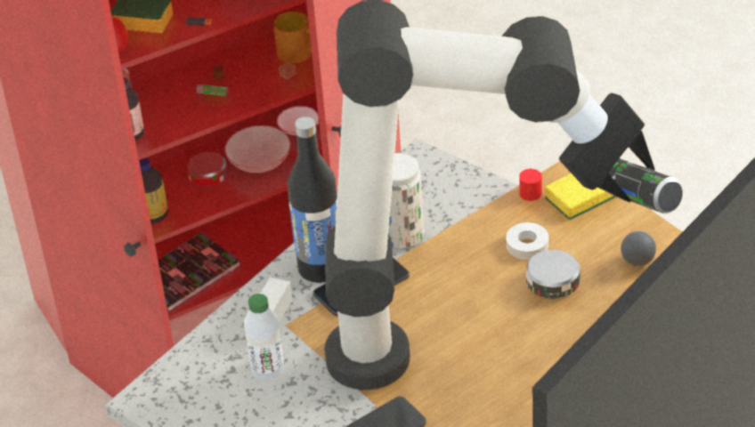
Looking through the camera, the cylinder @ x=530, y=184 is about 3.17 metres away.
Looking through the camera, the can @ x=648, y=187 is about 2.67 metres away.
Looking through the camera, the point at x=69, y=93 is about 3.43 metres away.
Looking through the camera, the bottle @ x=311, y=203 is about 2.96 metres away.
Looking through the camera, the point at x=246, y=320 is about 2.87 metres away.
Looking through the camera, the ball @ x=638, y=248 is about 3.02 metres away.
